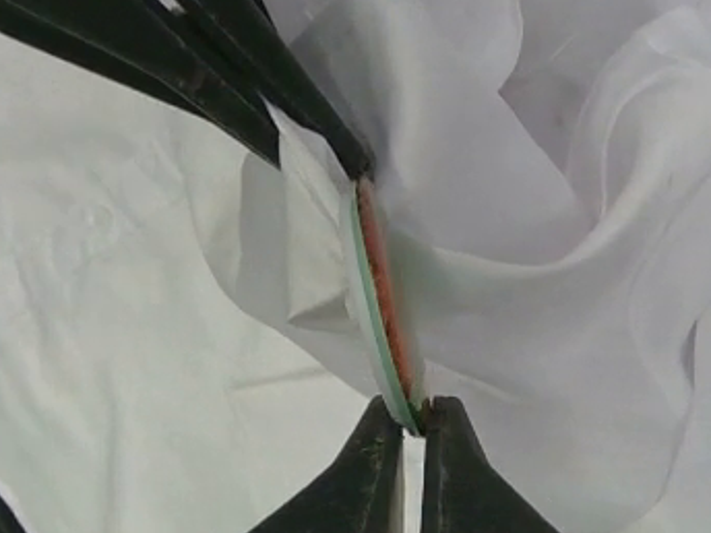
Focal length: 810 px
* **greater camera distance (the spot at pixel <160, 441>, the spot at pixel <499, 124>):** The spot at pixel <160, 441>.
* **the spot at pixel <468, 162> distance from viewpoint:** 6.1 inches.
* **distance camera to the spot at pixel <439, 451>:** 4.4 inches.
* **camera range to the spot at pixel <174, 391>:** 14.5 inches.
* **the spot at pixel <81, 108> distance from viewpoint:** 14.7 inches.
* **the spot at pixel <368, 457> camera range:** 4.3 inches.
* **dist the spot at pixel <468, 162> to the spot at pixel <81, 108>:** 10.4 inches.
